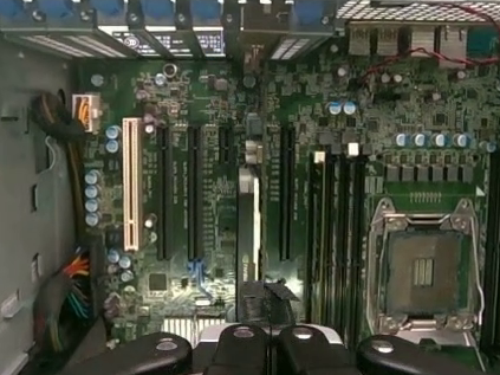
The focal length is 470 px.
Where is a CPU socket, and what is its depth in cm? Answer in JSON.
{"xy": [423, 270], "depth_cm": 32.0}
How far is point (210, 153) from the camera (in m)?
0.311
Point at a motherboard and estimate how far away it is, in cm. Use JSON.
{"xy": [370, 183], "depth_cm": 31.5}
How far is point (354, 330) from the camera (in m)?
0.322
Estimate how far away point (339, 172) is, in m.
0.311
